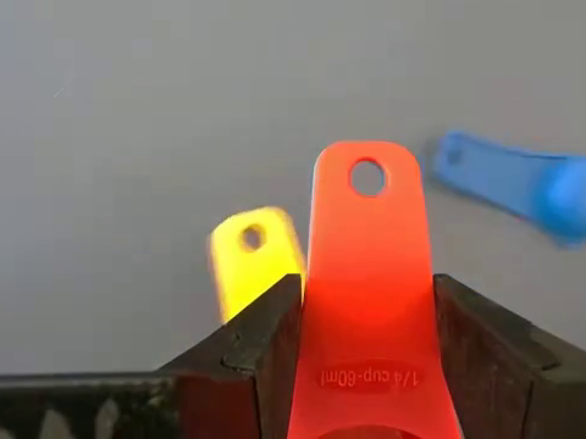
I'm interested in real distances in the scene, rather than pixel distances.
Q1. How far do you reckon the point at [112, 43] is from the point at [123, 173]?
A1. 6.5 cm

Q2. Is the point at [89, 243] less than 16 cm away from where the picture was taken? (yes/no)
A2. no

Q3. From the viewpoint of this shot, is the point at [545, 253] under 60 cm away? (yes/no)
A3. yes

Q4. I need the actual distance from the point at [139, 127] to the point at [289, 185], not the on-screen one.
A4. 8.1 cm

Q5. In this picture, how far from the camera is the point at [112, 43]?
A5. 20.6 cm

